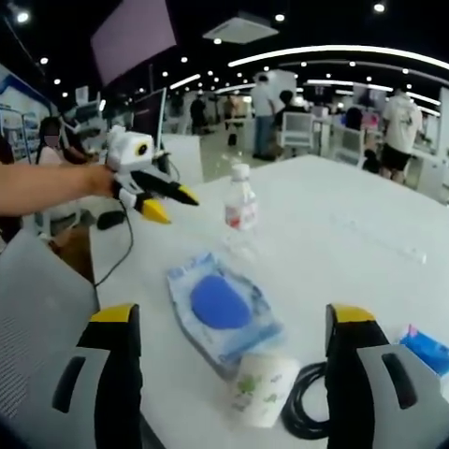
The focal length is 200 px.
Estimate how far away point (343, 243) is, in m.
0.398
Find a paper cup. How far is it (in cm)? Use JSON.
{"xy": [262, 385], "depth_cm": 13.9}
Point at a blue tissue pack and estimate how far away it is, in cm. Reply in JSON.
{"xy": [224, 317], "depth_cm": 26.3}
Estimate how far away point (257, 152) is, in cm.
362.3
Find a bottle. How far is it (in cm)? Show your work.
Location: (241, 201)
Opposite edges: (226, 212), (256, 212)
Span in pixels = 256 - 226 = 30 px
Real span ≈ 5.5 cm
Distance = focal length × real span / span in pixels = 200 × 5.5 / 30 = 36.7 cm
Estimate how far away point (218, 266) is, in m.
0.355
